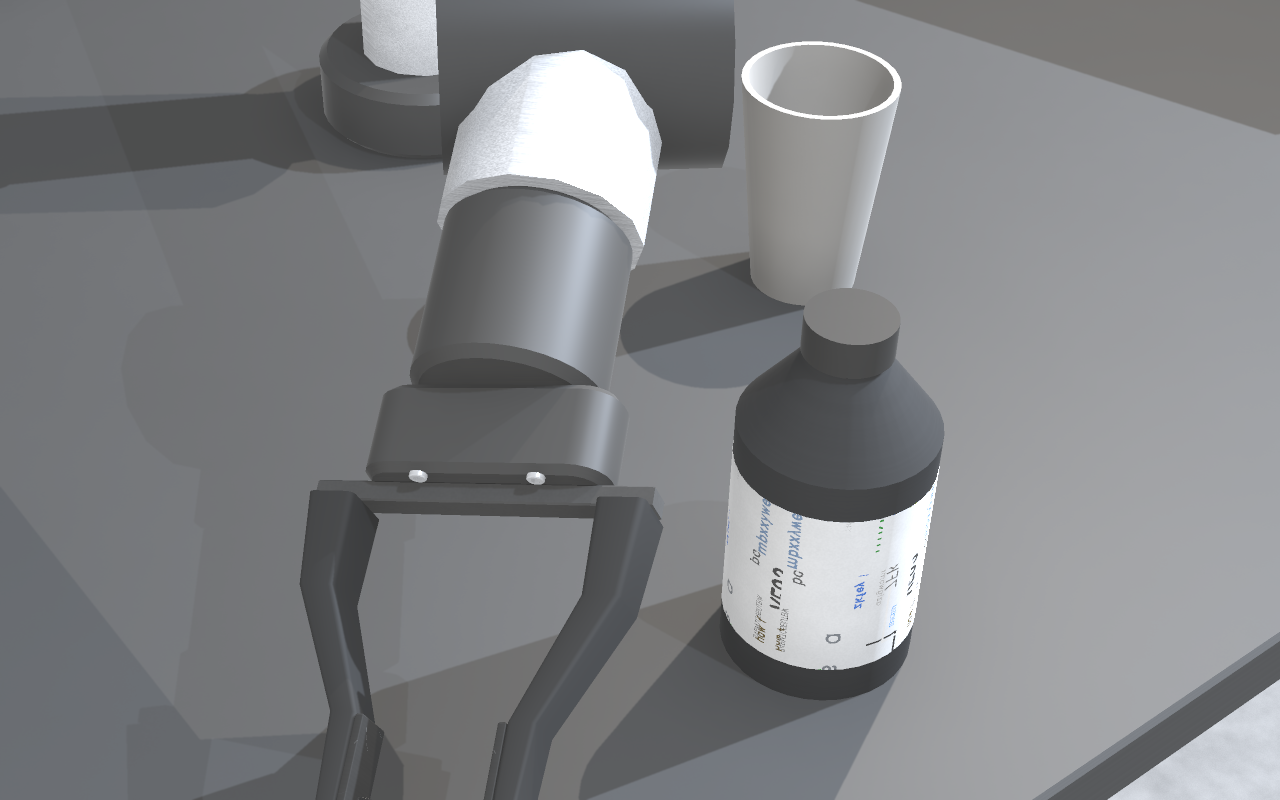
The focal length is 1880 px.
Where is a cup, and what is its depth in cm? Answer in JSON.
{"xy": [813, 162], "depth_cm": 76.5}
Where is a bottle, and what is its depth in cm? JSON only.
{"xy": [830, 506], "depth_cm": 58.3}
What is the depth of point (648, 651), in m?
0.65
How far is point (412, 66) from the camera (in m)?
0.90
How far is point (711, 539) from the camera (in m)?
0.70
